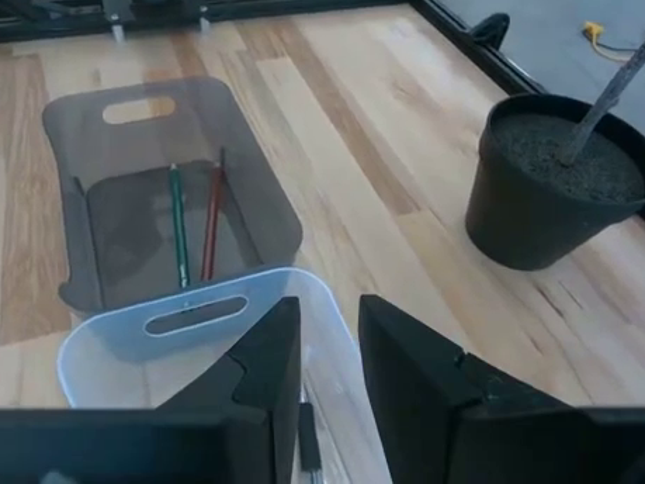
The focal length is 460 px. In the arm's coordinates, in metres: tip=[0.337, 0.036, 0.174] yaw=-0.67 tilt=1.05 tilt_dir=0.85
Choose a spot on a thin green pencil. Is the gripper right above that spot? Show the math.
Thin green pencil: at (174, 169)
Going straight down, the gripper lands at: (275, 482)
Error right in the picture: about -0.094 m
Error up in the picture: about 0.248 m
Picture right, in the arm's axes = (cos(yaw), sin(yaw)) = (cos(-0.67), sin(-0.67)) = (0.784, -0.621)
Picture up, in the arm's axes = (-sin(yaw), cos(yaw)) = (0.621, 0.784)
Move = error right * picture right + error up * picture up = -0.094 * (0.784, -0.621) + 0.248 * (0.621, 0.784) = (0.080, 0.253) m
Target = tip + move = (0.337, 0.036) + (0.080, 0.253) = (0.417, 0.289) m
Distance to move = sqrt(0.080^2 + 0.253^2) = 0.265 m
Lined up (within 0.02 m)? 0.265 >= 0.02, so no
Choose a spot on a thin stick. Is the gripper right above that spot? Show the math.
Thin stick: at (564, 155)
Going straight down, the gripper lands at: (275, 482)
Error right in the picture: about 0.197 m
Error up in the picture: about 0.194 m
Picture right, in the arm's axes = (cos(yaw), sin(yaw)) = (cos(-0.67), sin(-0.67)) = (0.784, -0.621)
Picture up, in the arm's axes = (-sin(yaw), cos(yaw)) = (0.621, 0.784)
Move = error right * picture right + error up * picture up = 0.197 * (0.784, -0.621) + 0.194 * (0.621, 0.784) = (0.275, 0.030) m
Target = tip + move = (0.337, 0.036) + (0.275, 0.030) = (0.612, 0.066) m
Distance to move = sqrt(0.275^2 + 0.030^2) = 0.277 m
Lined up (within 0.02 m)? 0.277 >= 0.02, so no
